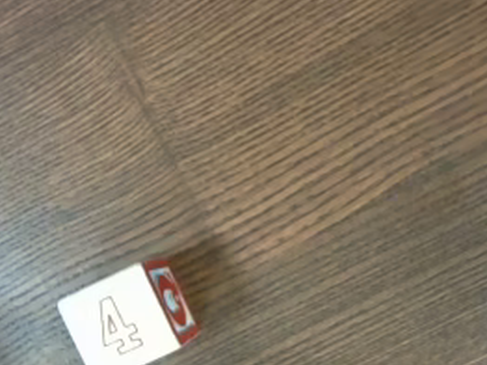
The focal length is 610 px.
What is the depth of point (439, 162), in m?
0.204
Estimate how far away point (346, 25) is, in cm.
20.4
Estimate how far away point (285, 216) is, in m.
0.209
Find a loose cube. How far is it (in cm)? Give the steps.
Position in the image: (129, 326)
Edge pixels: (76, 345), (182, 294)
Apparent size = sqrt((182 - 76)**2 + (345 - 294)**2) = 118 px
Actual size ~ 3.7 cm
Depth = focal length * actual size / apparent size = 610 * 3.7 / 118 = 19.1 cm
